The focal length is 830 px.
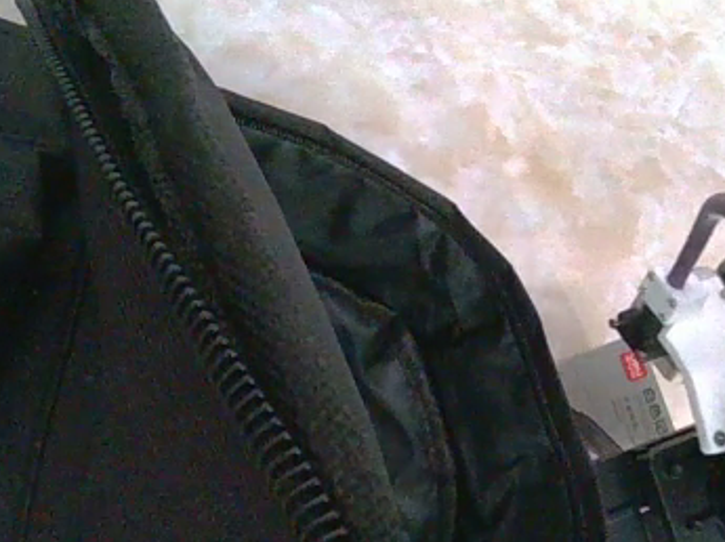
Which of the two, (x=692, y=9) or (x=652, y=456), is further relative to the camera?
(x=692, y=9)

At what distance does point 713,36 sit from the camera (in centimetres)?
61.8

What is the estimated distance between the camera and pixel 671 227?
1.767 ft

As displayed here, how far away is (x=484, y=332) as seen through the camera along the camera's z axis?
1.084 feet

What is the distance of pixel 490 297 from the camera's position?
32.0 centimetres

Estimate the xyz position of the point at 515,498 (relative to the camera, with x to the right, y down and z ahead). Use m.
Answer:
(0.062, 0.092, 0.324)

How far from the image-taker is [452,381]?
35.5 cm

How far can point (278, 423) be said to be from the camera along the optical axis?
80 mm

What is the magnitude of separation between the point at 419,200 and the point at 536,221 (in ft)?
0.647

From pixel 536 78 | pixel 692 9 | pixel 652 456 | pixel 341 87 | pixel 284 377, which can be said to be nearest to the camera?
pixel 284 377

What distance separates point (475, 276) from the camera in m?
0.320

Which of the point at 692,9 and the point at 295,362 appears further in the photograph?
the point at 692,9

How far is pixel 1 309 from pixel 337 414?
286 mm

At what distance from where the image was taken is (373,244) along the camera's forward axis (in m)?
0.340

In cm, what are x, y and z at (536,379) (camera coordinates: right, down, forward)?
(6.6, 4.1, 30.8)

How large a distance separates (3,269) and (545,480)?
22.8 cm

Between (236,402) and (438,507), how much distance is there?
29.2cm

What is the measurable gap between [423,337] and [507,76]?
22.7 centimetres

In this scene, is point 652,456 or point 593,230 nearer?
point 652,456

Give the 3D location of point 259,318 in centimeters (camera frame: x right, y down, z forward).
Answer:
(-1.0, 0.5, 8.4)

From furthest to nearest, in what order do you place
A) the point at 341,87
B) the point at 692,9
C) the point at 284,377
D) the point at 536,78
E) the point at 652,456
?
the point at 692,9 > the point at 536,78 > the point at 341,87 > the point at 652,456 > the point at 284,377

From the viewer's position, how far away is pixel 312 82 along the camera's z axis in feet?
1.527

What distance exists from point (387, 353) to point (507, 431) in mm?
69
